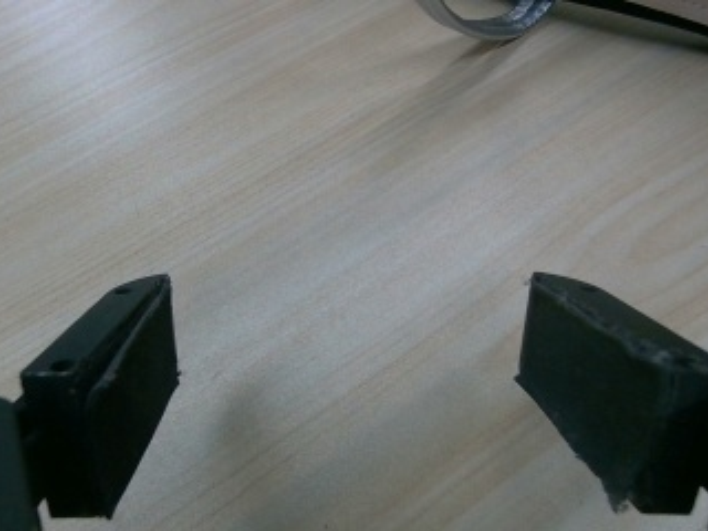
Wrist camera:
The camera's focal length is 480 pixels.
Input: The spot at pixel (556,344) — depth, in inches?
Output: 3.3 inches.
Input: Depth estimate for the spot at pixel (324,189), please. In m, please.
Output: 0.153 metres.
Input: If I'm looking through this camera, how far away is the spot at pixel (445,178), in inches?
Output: 6.1 inches.
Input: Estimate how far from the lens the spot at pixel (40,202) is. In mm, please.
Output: 149 millimetres.
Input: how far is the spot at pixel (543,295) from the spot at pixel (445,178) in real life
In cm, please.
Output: 7.7 centimetres.
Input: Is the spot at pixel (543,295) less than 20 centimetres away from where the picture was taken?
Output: Yes.
